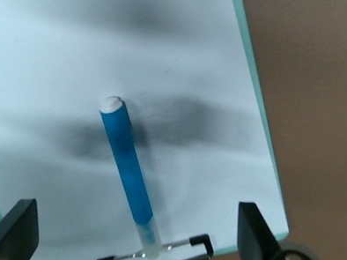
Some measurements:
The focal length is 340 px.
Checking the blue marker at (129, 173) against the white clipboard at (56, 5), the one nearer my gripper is the blue marker.
